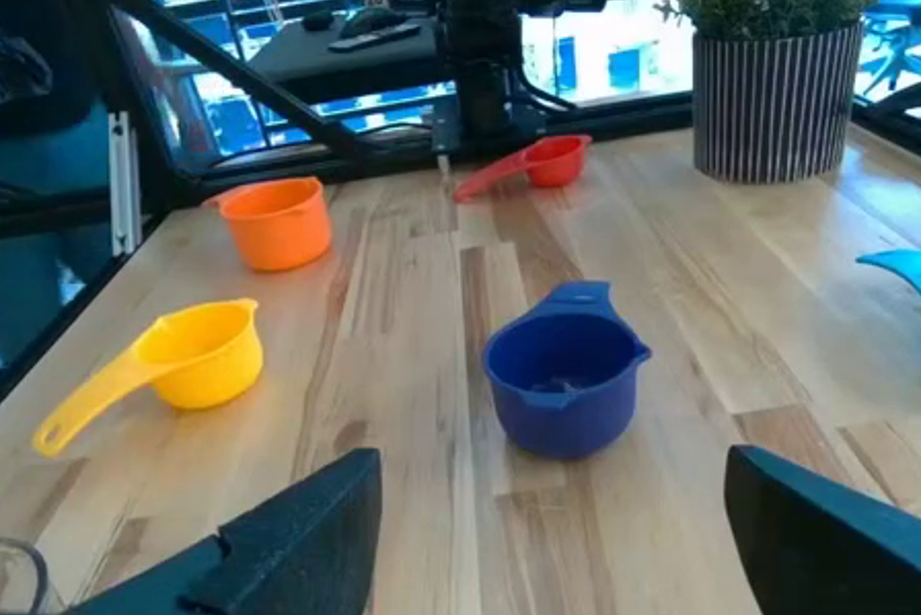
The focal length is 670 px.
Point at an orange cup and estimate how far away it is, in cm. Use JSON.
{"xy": [276, 216], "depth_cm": 53.5}
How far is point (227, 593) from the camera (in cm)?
6.0
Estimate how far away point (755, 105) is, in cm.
53.9
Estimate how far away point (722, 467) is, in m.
0.310
